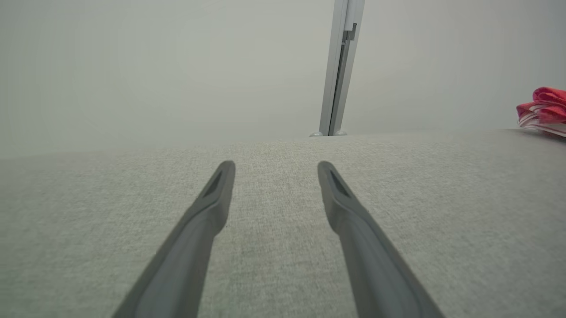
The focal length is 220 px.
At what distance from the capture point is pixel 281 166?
0.209m

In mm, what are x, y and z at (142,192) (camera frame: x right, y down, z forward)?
(-113, 34, 171)

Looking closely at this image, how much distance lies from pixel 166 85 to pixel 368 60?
0.484m

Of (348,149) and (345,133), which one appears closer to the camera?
(348,149)

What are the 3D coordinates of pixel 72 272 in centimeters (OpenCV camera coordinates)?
(-11.1, 6.5, 10.7)

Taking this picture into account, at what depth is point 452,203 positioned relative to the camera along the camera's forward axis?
0.157m

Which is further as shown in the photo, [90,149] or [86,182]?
[90,149]

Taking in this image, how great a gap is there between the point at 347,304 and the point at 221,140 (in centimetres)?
51.8

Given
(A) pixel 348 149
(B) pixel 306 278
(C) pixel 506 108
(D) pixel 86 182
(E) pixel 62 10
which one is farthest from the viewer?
(C) pixel 506 108

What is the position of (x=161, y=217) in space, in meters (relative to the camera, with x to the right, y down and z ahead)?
(-0.083, 0.046, 0.145)

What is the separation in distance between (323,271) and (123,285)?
0.333 ft

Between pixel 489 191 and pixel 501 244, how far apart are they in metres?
0.064

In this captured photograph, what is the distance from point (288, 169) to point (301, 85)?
380 mm

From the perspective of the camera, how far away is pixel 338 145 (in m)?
0.256

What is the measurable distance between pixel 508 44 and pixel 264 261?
33.46 inches

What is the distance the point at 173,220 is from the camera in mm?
143

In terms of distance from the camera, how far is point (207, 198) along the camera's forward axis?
0.080 meters

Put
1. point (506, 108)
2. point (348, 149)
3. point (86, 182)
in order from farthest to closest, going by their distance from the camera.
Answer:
point (506, 108), point (348, 149), point (86, 182)

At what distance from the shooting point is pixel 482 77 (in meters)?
0.599

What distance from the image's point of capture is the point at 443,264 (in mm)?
114

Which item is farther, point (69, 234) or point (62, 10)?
point (62, 10)

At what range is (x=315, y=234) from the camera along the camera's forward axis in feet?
0.435

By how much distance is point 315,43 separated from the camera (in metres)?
0.495
